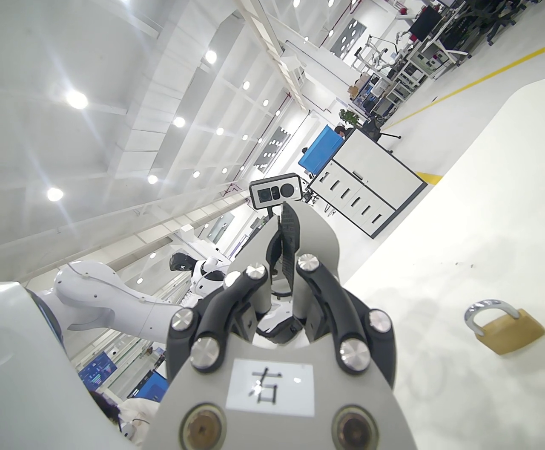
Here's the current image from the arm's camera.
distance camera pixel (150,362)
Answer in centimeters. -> About 442.1 centimeters.
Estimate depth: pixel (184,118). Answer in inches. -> About 151.1 inches.
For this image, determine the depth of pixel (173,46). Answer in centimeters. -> About 267.0 centimeters.
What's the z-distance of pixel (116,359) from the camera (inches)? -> About 164.1 inches.
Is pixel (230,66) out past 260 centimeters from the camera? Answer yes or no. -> Yes.
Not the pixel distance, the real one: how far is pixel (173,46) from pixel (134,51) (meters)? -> About 0.532 meters.
